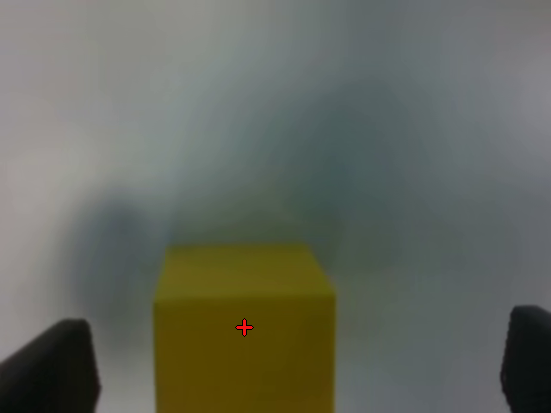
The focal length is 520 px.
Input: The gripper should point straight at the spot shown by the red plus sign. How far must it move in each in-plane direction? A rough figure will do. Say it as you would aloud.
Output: Left one centimetre, then up one centimetre.
